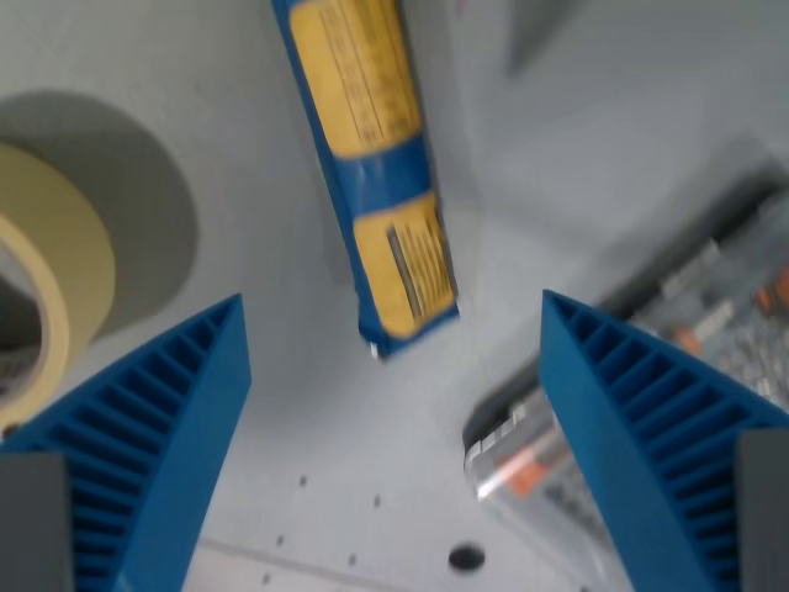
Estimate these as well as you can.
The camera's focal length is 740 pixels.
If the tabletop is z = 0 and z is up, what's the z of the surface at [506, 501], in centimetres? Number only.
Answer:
1.9
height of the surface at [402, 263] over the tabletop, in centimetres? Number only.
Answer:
2.8
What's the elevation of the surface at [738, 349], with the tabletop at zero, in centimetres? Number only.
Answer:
1.7
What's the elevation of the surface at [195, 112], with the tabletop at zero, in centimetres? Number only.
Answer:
0.0
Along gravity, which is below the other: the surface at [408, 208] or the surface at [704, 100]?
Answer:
surface at [704, 100]
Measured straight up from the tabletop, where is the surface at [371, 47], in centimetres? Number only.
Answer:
3.1
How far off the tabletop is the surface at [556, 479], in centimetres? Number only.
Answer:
1.8
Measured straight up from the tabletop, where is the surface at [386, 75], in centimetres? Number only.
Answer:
3.0
